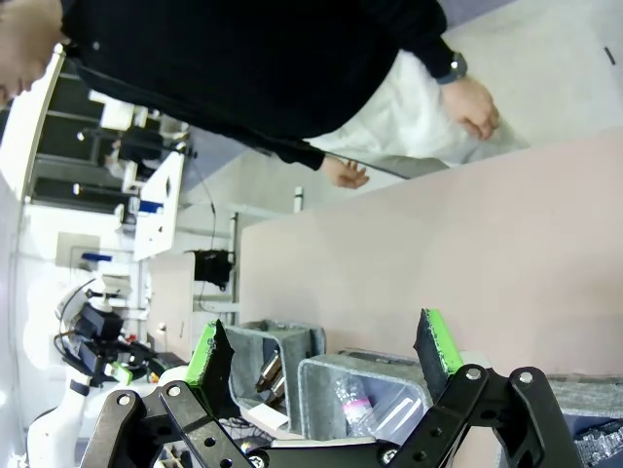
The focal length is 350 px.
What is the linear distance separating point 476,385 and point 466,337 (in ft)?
1.583

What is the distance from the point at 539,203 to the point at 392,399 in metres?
0.421

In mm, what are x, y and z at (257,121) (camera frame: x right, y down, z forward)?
(-80, -202, 559)

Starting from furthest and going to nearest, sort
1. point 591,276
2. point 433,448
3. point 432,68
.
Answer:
1. point 432,68
2. point 591,276
3. point 433,448

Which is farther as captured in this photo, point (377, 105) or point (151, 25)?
point (377, 105)

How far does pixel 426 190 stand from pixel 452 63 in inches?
9.32

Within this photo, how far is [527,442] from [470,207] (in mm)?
525

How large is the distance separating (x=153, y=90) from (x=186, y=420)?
1.680 ft

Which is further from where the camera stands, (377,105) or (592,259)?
(377,105)

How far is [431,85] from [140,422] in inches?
23.60

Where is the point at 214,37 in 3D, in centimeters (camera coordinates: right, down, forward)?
(-12.0, -27.1, 40.2)

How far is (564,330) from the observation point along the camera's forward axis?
1.219ft

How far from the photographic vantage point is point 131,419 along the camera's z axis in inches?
3.48

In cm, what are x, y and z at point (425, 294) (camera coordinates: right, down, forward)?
(21.3, 9.0, 60.3)

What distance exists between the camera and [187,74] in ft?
1.457

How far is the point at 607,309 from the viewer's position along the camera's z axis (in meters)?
0.319

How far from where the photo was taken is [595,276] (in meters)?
0.342

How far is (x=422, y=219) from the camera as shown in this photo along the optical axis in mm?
629

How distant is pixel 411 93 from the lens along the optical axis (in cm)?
54.4

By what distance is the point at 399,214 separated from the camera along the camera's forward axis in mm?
680

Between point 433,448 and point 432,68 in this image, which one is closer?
point 433,448

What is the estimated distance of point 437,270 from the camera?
0.587 metres

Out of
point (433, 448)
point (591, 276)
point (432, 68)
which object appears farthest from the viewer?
point (432, 68)
